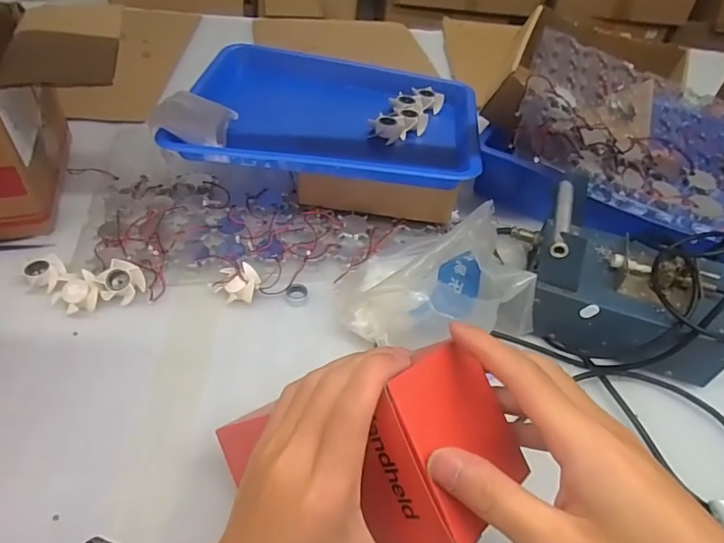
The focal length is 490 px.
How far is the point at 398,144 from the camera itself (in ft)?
1.904

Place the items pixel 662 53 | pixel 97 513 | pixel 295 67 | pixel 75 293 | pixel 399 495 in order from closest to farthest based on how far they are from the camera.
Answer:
1. pixel 399 495
2. pixel 97 513
3. pixel 75 293
4. pixel 295 67
5. pixel 662 53

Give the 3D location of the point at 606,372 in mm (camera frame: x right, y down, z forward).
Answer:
(231, 96, 475)

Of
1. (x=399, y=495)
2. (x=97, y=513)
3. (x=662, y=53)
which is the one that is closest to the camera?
(x=399, y=495)

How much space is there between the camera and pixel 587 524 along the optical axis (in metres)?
0.195

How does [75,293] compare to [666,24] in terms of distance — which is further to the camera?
[666,24]

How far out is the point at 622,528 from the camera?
19.0 cm

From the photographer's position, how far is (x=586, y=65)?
656mm

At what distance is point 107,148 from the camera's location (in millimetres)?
656

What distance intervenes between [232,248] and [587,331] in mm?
374

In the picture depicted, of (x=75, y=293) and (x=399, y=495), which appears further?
(x=75, y=293)

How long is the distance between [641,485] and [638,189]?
41.1 centimetres

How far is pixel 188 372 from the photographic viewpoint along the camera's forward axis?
44.5cm

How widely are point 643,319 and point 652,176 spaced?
0.609ft

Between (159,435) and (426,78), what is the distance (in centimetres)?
52.6

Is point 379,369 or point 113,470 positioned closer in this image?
point 379,369

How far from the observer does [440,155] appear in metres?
0.565

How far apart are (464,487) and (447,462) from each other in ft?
0.040

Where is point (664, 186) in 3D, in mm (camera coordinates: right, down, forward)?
(315, -88, 524)

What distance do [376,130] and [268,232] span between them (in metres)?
0.171

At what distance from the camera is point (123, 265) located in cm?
48.9

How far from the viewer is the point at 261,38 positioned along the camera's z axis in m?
0.950

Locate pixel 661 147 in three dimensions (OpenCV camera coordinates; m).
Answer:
(0.348, -0.145, 0.586)
